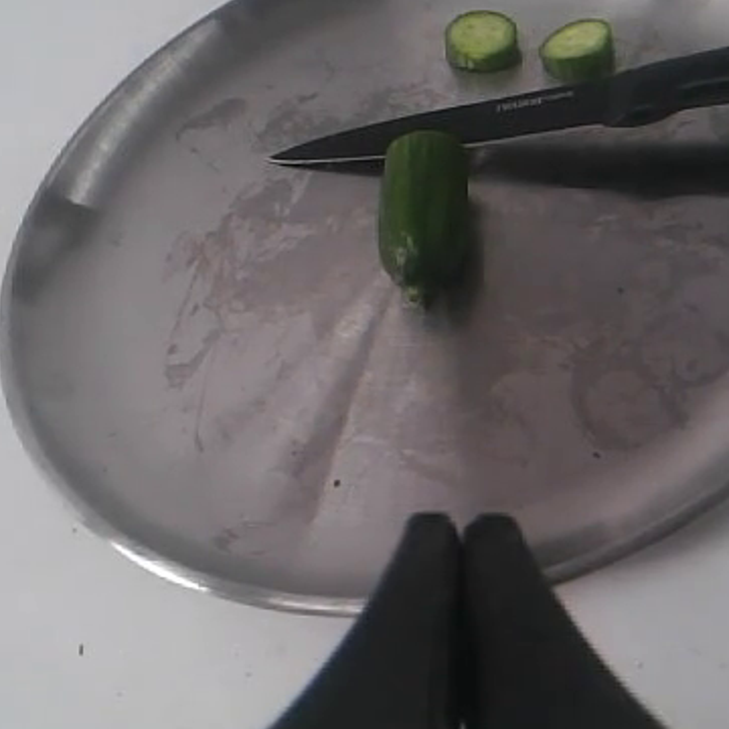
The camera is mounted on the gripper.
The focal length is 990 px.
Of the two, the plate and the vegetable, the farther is the plate.
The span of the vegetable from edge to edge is 2.5 cm.
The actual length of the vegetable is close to 5.1 cm.
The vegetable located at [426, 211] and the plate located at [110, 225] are 11.2 cm apart.
